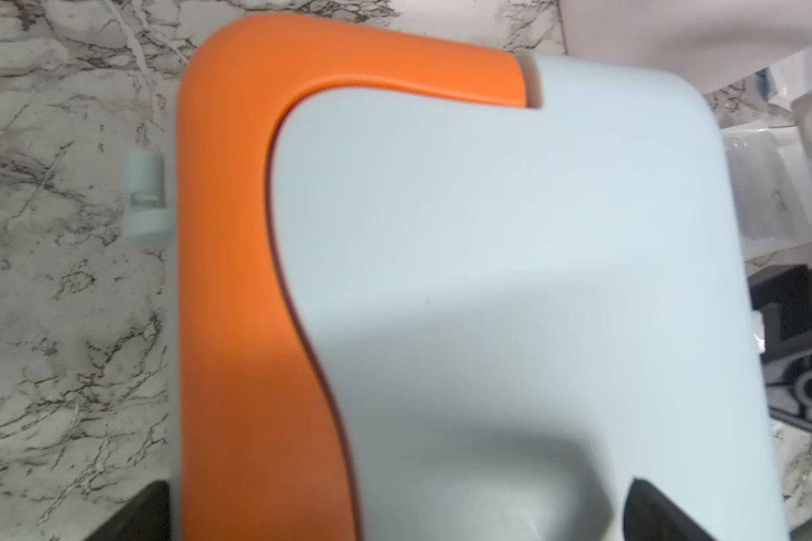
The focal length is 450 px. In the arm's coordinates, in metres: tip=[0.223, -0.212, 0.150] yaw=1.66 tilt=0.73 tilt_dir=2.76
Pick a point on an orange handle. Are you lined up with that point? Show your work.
Orange handle: at (248, 292)
Spot straight below the gripper: (390, 502)
Gap right in the image ≈ -0.032 m
Gap up in the image ≈ 0.040 m
Image right, in the arm's axes = (cos(yaw), sin(yaw)) = (cos(1.66), sin(1.66)) = (-0.089, 0.996)
Image up, in the arm's axes = (-sin(yaw), cos(yaw)) = (-0.996, -0.089)
Move = gap right * image right + gap up * image up = -0.032 * (-0.089, 0.996) + 0.040 * (-0.996, -0.089) = (-0.037, -0.035) m
New position = tip + move = (0.223, -0.212) + (-0.037, -0.035) = (0.186, -0.247) m
Length of the move = sqrt((-0.037)^2 + (-0.035)^2) = 0.051 m
Lined up (within 0.02 m)? 0.051 >= 0.02, so no
